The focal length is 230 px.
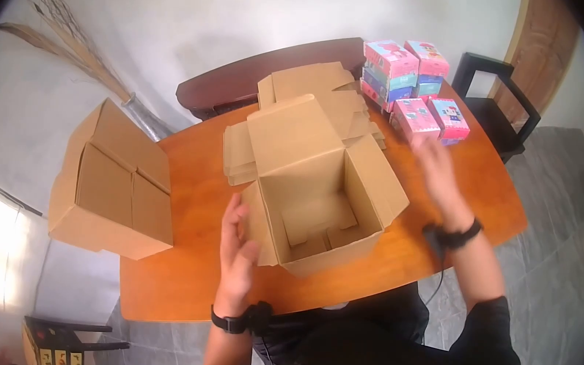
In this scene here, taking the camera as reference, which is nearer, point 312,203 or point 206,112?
point 312,203

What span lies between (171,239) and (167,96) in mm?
741

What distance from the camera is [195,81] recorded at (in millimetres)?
790

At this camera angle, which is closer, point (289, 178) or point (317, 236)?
point (289, 178)

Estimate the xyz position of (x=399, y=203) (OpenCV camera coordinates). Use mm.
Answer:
(146, 26, 280)

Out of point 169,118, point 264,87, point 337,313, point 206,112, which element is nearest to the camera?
point 337,313

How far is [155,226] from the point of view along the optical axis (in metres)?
0.454

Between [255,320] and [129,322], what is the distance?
5.319 feet

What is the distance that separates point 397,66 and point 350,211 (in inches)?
13.21

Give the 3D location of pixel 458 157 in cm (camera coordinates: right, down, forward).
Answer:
(45.7, -8.3, 49.3)

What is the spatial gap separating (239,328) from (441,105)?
671 millimetres

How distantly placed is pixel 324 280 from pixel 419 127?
1.298ft

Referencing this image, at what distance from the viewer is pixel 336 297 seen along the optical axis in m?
0.394

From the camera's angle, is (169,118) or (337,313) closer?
(337,313)

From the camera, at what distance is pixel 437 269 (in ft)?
1.172

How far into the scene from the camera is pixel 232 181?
54.5 centimetres

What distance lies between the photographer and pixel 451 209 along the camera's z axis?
11.03 inches

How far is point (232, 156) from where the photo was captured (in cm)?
57.4

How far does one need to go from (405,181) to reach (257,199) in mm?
335

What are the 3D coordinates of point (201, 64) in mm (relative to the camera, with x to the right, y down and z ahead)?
(-357, -489, 767)

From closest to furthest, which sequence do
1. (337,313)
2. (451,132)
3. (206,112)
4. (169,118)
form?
(451,132) < (337,313) < (206,112) < (169,118)

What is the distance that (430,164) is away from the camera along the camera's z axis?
286 millimetres

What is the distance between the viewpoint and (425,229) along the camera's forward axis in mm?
347
